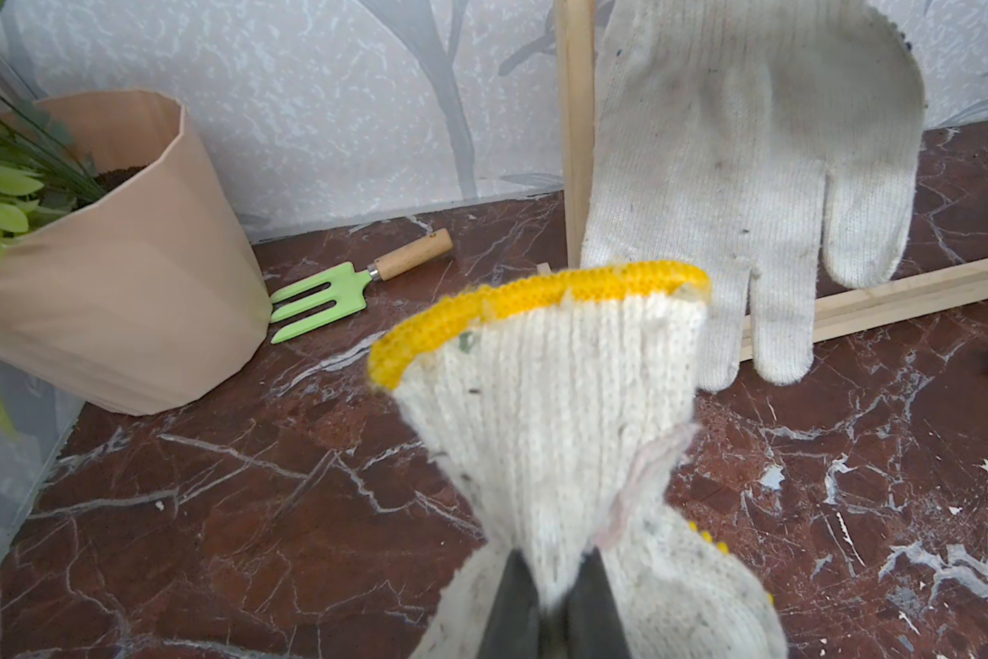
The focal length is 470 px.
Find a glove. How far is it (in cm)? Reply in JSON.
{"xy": [760, 81], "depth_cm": 16.6}
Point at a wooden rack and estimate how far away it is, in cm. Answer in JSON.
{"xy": [962, 280], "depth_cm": 40.3}
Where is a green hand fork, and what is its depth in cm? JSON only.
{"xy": [343, 292], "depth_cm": 47.2}
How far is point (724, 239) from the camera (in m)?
0.189
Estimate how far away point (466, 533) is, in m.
0.328
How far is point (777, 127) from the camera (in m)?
0.171
